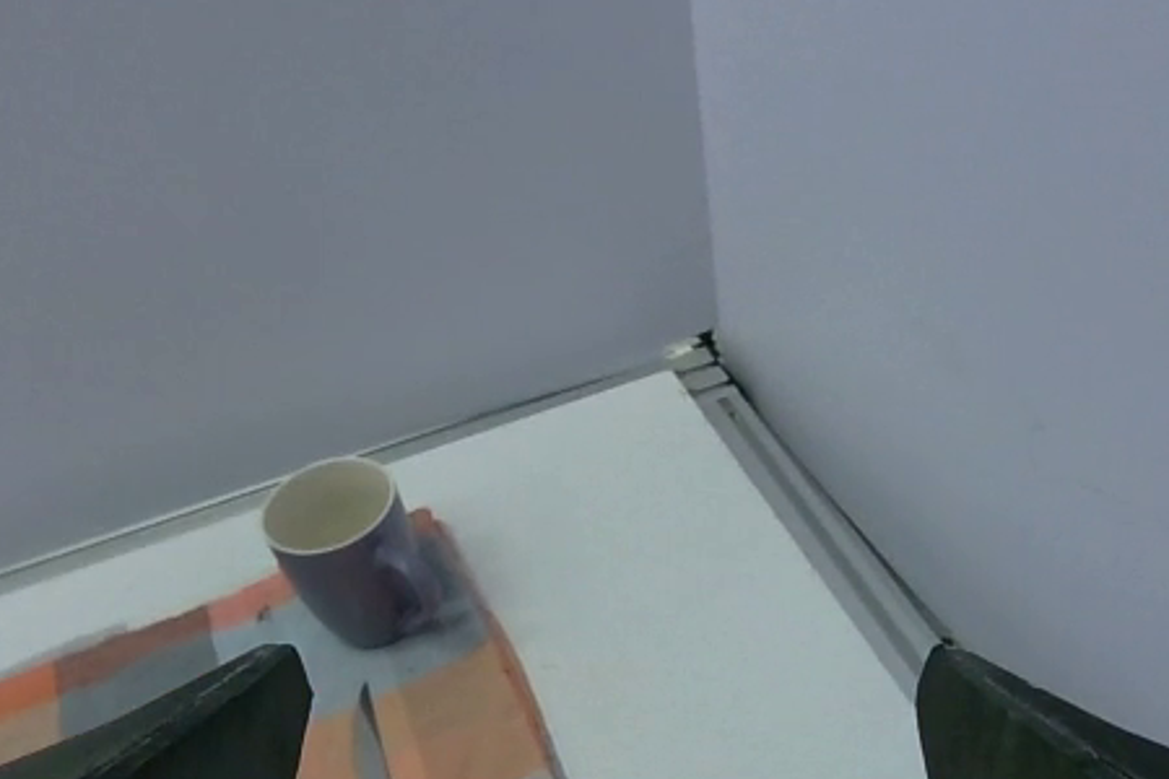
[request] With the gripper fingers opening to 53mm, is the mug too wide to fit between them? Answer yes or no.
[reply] Yes
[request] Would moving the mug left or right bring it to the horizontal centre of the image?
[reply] Right
